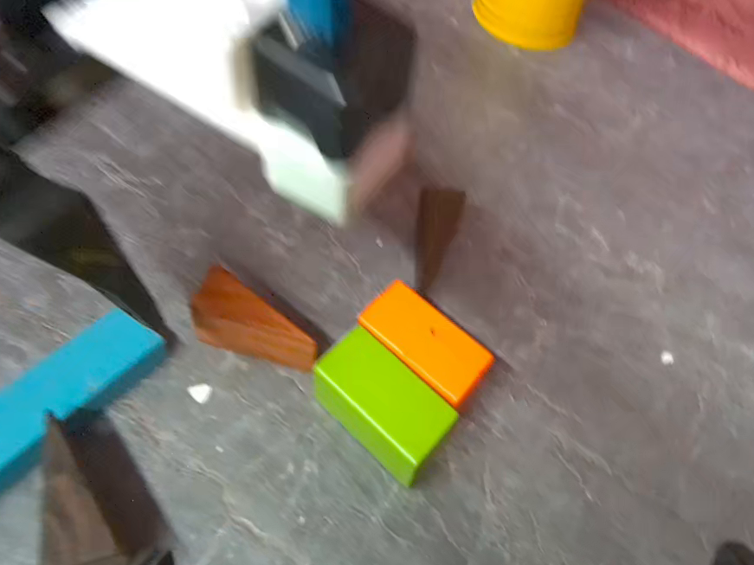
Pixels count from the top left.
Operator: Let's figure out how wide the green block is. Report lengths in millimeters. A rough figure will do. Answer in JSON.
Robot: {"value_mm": 36}
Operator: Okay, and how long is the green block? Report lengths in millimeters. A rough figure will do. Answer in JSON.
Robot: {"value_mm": 60}
